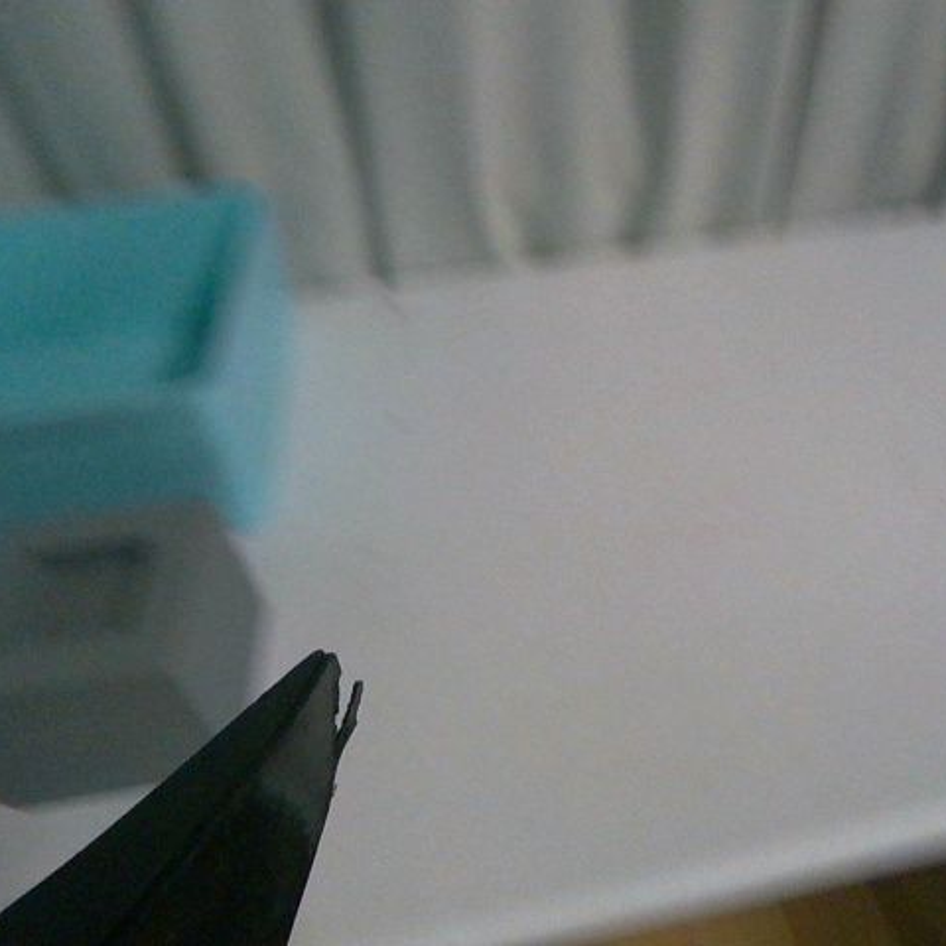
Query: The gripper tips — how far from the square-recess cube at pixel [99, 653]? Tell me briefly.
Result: Close to 27.0 cm.
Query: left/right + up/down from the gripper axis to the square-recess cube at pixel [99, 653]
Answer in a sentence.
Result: You'd move 18.4 cm left and 13.3 cm down.
